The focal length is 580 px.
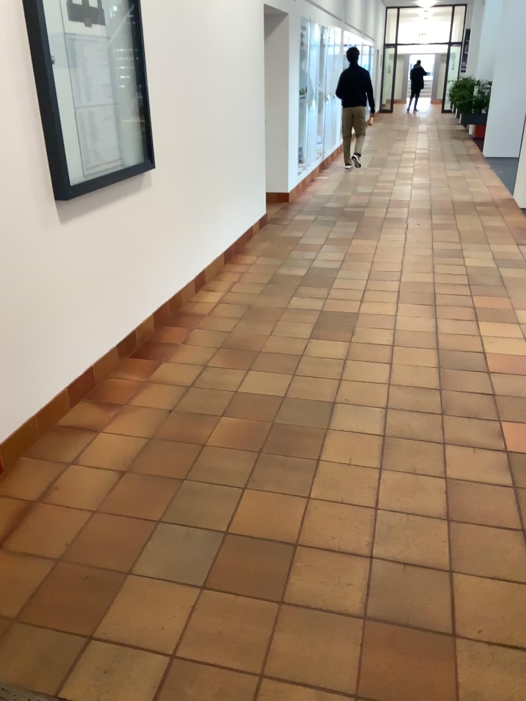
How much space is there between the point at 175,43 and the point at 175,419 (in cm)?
249

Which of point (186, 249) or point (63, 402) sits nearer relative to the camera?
point (63, 402)

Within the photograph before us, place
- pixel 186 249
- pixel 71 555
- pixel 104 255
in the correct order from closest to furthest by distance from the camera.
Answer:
pixel 71 555 < pixel 104 255 < pixel 186 249

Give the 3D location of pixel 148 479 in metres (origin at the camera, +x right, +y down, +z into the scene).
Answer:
(-0.46, 0.55, 2.33)

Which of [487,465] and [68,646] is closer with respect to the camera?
[68,646]

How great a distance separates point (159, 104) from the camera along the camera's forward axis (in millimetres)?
3531

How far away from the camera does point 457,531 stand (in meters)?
2.03

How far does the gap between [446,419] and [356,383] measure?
512 millimetres

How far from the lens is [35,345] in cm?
253

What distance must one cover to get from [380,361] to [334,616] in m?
1.76

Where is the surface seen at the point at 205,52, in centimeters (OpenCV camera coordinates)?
(-41, -213, 425)

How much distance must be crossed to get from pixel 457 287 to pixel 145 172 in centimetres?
241

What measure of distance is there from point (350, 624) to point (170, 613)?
53 centimetres

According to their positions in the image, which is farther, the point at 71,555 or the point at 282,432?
the point at 282,432

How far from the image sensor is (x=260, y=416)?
109 inches

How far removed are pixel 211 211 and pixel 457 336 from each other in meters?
2.21

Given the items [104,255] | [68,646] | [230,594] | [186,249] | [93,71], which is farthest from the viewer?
[186,249]

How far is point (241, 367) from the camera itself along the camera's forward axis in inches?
127

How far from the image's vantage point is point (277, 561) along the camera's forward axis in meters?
1.91

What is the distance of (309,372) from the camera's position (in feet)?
10.4

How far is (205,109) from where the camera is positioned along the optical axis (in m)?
4.37

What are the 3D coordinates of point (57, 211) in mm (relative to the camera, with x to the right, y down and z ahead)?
(-907, -586, 2582)

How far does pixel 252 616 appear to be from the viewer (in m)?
1.71
